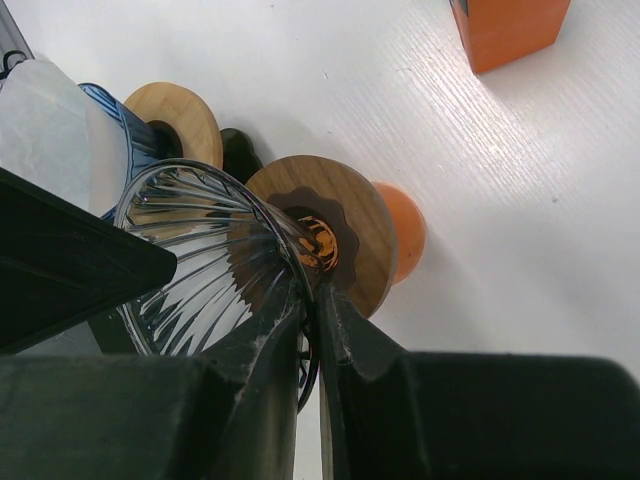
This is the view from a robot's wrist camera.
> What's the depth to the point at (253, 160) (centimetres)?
37.6 centimetres.
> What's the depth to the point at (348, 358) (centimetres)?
7.3 centimetres.
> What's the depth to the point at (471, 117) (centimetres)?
29.6 centimetres.
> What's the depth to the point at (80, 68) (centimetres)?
49.5 centimetres.
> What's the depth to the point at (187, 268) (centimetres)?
19.3 centimetres.
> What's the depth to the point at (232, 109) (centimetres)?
39.4 centimetres.
